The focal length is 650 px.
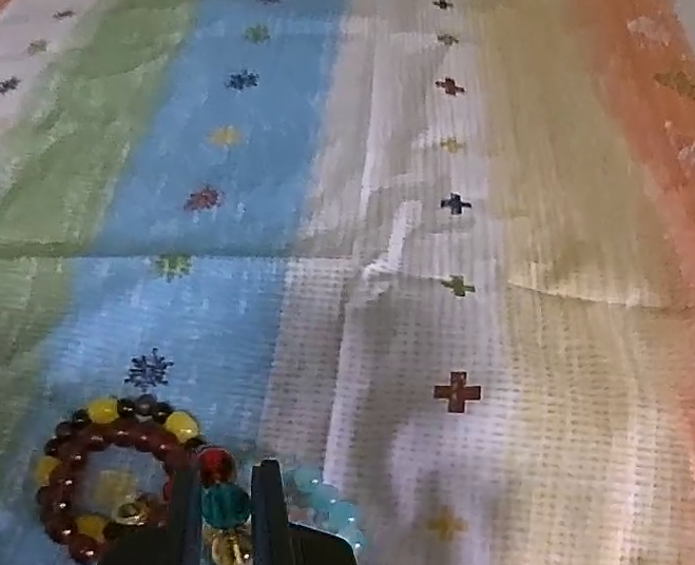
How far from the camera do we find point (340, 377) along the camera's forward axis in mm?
287

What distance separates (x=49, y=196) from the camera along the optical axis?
37.1 centimetres

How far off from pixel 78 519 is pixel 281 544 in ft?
0.65

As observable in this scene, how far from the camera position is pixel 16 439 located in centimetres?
27.0

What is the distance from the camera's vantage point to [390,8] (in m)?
0.49

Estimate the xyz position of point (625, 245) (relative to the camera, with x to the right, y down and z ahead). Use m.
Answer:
(0.153, -0.022, 0.332)

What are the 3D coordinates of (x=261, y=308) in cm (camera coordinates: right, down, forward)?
(-4.2, 1.2, 31.1)

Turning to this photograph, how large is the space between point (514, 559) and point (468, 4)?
43.0 centimetres

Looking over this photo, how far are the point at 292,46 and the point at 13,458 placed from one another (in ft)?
1.12

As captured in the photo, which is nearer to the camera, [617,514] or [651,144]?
[617,514]

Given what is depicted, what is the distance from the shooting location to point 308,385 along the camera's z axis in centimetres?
28.6

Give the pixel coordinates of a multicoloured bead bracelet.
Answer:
(228, 509)

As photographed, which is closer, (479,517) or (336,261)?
(479,517)

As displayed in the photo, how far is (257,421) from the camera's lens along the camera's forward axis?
0.28 metres

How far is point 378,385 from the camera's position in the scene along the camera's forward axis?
28.4cm

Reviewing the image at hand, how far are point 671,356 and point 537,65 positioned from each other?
247mm

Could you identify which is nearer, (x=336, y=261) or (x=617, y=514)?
(x=617, y=514)

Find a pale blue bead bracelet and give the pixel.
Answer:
(328, 499)

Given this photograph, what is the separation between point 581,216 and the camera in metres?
0.35
